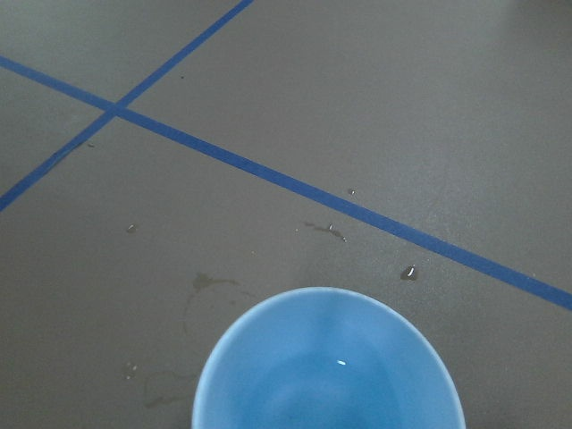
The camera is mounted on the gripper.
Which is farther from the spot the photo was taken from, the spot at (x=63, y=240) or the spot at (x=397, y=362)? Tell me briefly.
Farther: the spot at (x=63, y=240)

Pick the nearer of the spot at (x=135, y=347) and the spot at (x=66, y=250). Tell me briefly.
The spot at (x=135, y=347) sits closer.

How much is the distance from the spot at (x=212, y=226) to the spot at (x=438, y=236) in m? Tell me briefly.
My estimate is 0.137 m.

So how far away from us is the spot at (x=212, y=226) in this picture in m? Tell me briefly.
The camera is 0.253 m from the spot at (x=212, y=226).

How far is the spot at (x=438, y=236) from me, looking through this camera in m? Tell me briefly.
I'd estimate 0.249 m.

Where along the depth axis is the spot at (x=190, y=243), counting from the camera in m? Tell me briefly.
Maybe 0.246 m.

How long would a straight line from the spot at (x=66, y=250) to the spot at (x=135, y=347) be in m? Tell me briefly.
Straight line: 0.078 m.

